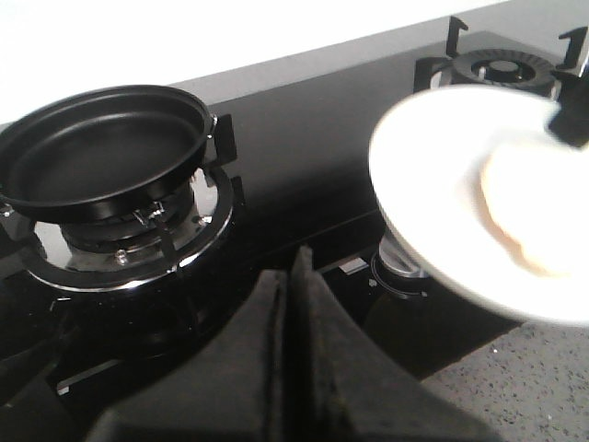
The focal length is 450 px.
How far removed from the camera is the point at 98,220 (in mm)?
292

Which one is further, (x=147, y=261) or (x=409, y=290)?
(x=147, y=261)

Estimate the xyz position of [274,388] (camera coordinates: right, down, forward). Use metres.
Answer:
(-0.003, 0.030, 0.074)

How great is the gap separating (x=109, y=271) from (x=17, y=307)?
0.224ft

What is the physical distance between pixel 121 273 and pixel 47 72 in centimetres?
34.8

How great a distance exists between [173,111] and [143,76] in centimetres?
25.3

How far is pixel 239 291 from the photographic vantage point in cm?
32.5

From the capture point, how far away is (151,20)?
0.570 meters

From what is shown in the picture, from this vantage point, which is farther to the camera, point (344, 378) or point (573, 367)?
point (573, 367)

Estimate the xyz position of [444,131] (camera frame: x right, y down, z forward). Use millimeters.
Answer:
(96, -45, 292)

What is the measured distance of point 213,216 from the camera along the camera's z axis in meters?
0.372

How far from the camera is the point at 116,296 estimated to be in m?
0.324

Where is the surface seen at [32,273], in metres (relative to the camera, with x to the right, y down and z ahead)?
(-0.195, 0.054, 0.338)

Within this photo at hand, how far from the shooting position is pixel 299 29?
0.674 meters

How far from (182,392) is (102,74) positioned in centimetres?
59.6

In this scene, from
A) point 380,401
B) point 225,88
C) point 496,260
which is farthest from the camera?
point 225,88

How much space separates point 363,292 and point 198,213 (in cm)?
15.2

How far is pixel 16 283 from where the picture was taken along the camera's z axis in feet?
1.131

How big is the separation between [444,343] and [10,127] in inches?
14.06

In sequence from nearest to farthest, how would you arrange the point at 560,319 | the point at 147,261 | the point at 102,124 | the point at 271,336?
the point at 271,336
the point at 560,319
the point at 147,261
the point at 102,124

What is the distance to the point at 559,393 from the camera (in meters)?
0.257

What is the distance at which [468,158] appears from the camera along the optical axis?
0.918 ft

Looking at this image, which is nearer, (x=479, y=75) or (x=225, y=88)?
(x=479, y=75)
